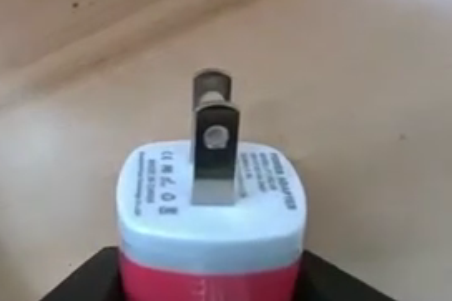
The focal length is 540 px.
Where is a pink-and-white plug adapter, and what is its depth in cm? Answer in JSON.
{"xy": [211, 198], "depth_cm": 8.5}
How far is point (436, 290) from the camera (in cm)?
11.5
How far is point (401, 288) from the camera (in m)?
0.116
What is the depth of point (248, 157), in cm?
9.6
